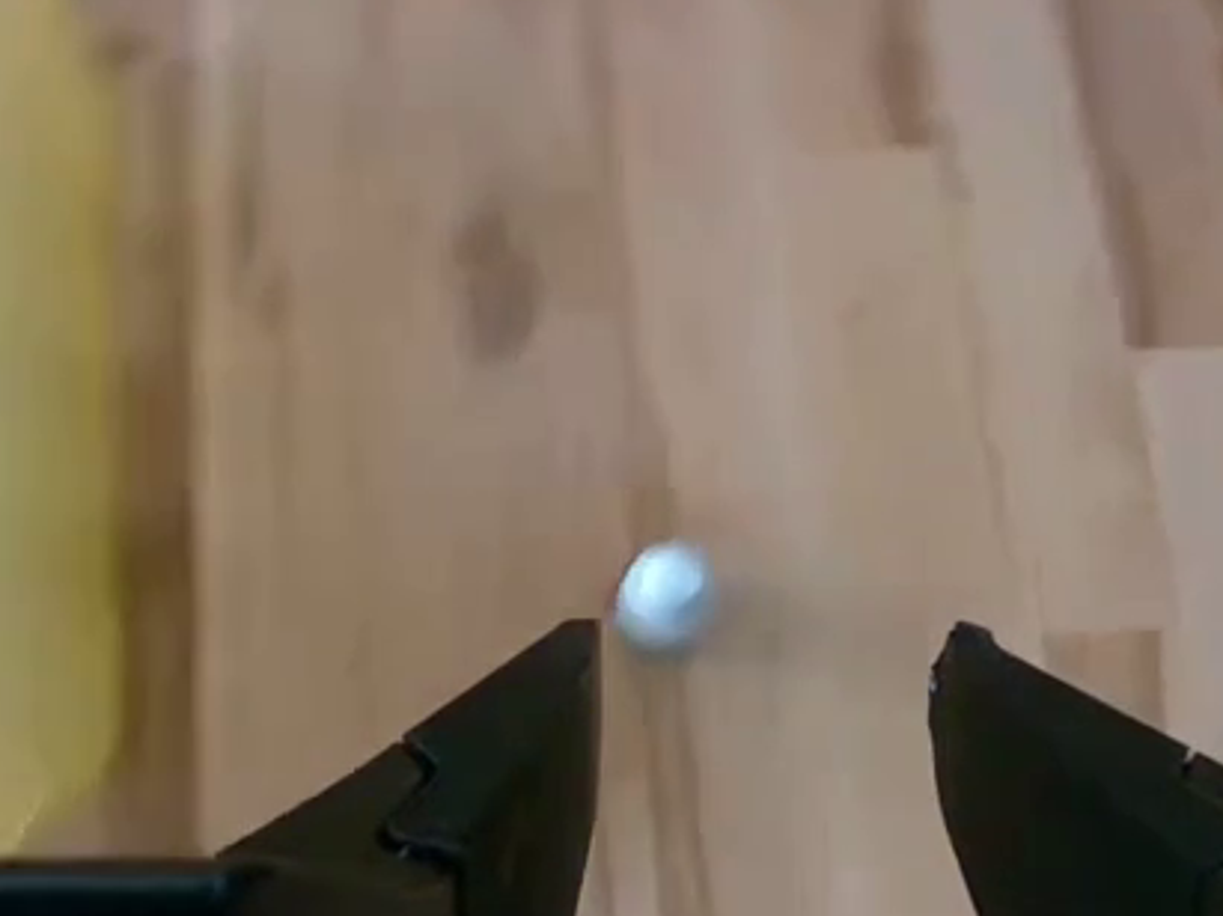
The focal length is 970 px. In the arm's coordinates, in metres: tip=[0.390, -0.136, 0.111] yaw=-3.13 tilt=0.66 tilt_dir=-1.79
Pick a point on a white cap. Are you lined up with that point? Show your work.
White cap: pixel (665, 593)
Where the gripper would land if it went straight down: (654, 740)
Offset right in the picture ≈ -0.005 m
Offset up in the picture ≈ 0.023 m
Picture right, in the arm's axes = (cos(yaw), sin(yaw)) = (cos(-3.13), sin(-3.13)) = (-1.000, -0.012)
Picture up, in the arm's axes = (-sin(yaw), cos(yaw)) = (0.012, -1.000)
Move = offset right × picture right + offset up × picture up = -0.005 × (-1.000, -0.012) + 0.023 × (0.012, -1.000) = (0.005, -0.023) m
Target = tip + move = (0.390, -0.136) + (0.005, -0.023) = (0.395, -0.159) m
Distance to move = √(0.005² + (-0.023)²) = 0.024 m
Lined up (within 0.02 m)? 0.024 ≥ 0.02, so no
